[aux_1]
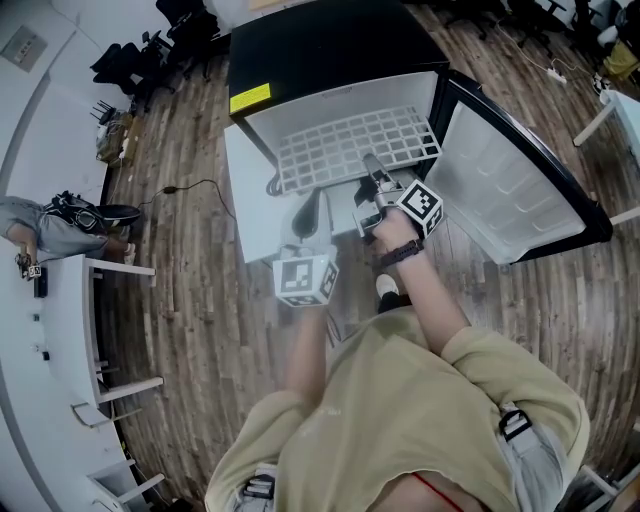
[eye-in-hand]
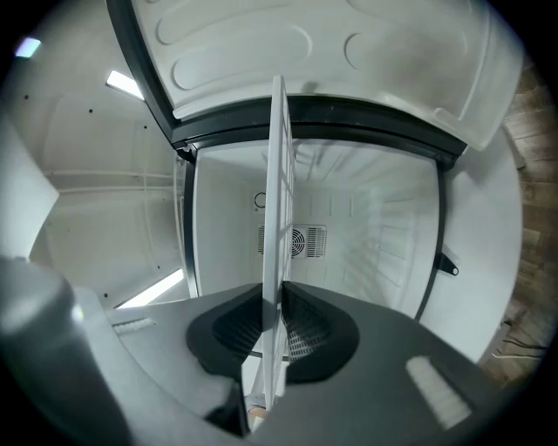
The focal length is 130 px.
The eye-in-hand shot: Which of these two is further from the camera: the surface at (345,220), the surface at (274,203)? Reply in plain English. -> The surface at (345,220) is the farther one.
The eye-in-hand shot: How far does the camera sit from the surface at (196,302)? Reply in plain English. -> 2.5 inches, roughly.
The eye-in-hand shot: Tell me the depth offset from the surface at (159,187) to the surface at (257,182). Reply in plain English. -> Something like -54.6 inches.
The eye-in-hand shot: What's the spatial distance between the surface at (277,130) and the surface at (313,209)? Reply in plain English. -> 11.4 inches or so.
